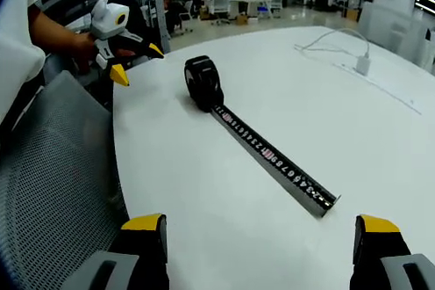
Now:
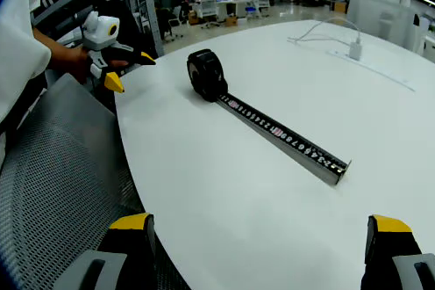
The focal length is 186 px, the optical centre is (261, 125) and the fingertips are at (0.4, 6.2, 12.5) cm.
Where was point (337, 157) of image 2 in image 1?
[326, 189]
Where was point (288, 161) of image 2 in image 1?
[276, 186]
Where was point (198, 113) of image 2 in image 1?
[192, 123]
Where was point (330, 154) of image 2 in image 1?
[320, 185]
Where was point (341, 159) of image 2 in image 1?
[331, 192]
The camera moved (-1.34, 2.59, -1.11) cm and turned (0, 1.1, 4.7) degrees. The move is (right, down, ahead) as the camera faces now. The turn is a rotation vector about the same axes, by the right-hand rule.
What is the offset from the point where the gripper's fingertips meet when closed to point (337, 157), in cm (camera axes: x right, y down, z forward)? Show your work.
In image 1: (326, 189)
Lens distortion: too large to triangulate
Estimated depth: about 19.8 cm
Right of the camera: about 8.7 cm
Down from the camera: about 3.7 cm
From the fingertips = (right, down, depth) - fingertips = (8.7, 3.7, 19.8) - (0.4, 6.2, 12.5) = (8.3, -2.5, 7.3) cm
Between the fingers? no
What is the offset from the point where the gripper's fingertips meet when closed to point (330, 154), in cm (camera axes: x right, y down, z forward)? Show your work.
In image 1: (320, 185)
Lens distortion: too large to triangulate
Estimated depth: about 20.4 cm
Right of the camera: about 8.0 cm
Down from the camera: about 3.4 cm
From the fingertips = (right, down, depth) - fingertips = (8.0, 3.4, 20.4) - (0.4, 6.2, 12.5) = (7.6, -2.8, 7.9) cm
Between the fingers? no
